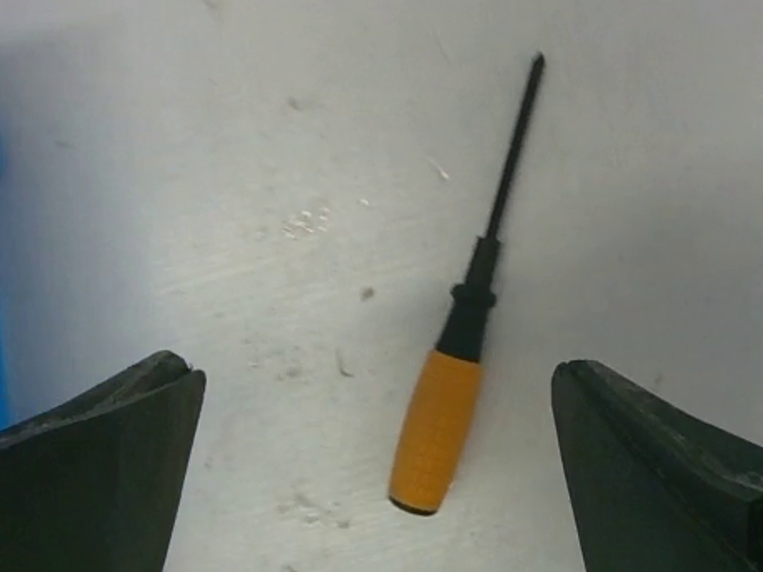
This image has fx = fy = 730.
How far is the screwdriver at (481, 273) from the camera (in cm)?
24.7
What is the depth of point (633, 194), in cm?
24.6
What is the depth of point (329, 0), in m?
0.258
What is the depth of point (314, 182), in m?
0.262
